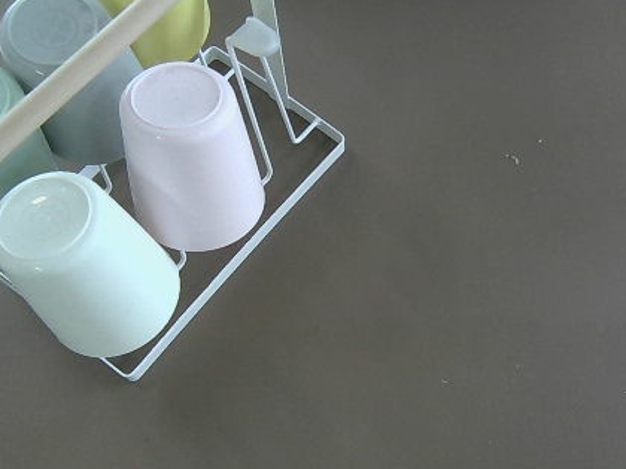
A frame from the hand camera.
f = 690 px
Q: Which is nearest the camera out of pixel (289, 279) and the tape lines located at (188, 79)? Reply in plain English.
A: I can't spot any tape lines.
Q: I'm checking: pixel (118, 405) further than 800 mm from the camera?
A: no
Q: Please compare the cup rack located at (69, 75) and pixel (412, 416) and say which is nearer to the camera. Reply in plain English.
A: The cup rack located at (69, 75) is nearer the lens.
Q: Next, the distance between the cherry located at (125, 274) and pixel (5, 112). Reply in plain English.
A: There isn't a cherry in this view.
